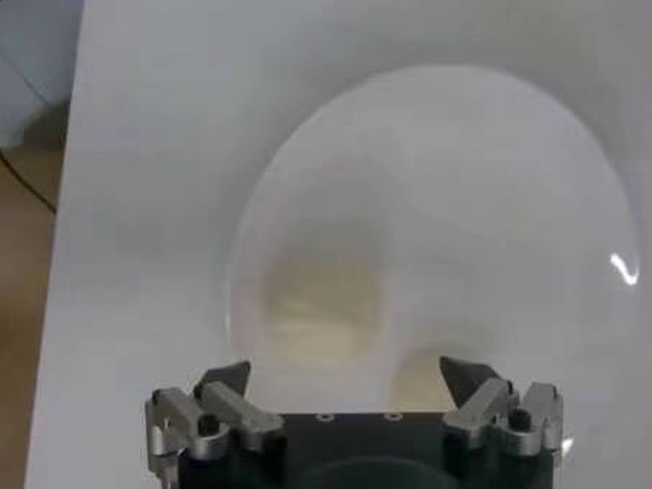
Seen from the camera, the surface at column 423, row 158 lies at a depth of 33.3 centimetres.
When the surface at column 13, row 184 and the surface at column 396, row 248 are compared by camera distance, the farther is the surface at column 13, row 184.
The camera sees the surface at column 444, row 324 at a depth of 34.9 centimetres.
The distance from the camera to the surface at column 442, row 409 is 35.1 centimetres.
